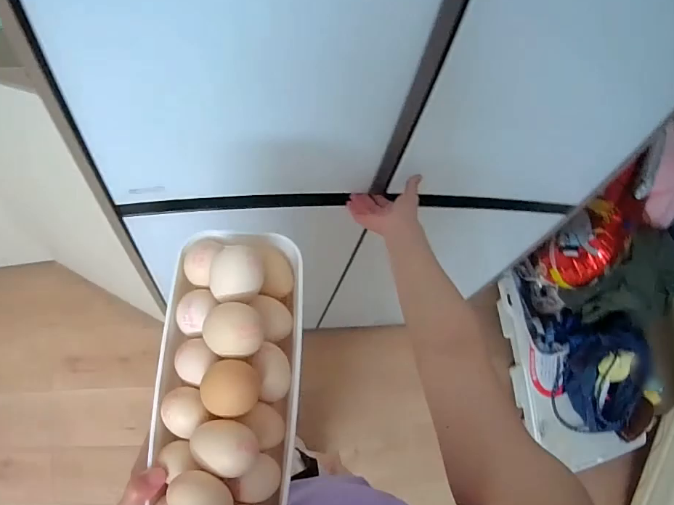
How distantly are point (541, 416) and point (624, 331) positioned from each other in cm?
33.6

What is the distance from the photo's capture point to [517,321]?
112.3 cm

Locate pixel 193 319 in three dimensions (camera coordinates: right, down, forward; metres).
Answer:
(-0.110, 0.051, 0.328)

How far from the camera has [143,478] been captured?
0.868ft

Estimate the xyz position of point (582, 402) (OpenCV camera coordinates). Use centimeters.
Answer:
(67.7, 36.2, 102.0)

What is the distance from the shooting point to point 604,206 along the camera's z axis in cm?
90.5

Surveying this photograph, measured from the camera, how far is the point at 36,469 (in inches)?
41.43

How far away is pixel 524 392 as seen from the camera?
43.52 inches

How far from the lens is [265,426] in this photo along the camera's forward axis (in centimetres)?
31.1

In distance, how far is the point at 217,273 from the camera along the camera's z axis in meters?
0.32

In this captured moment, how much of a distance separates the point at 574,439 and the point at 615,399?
0.18 meters

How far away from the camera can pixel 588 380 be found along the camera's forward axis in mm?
1035

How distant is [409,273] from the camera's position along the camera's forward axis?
20.74 inches

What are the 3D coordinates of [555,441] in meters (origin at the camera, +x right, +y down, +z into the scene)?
(0.607, 0.463, 1.015)
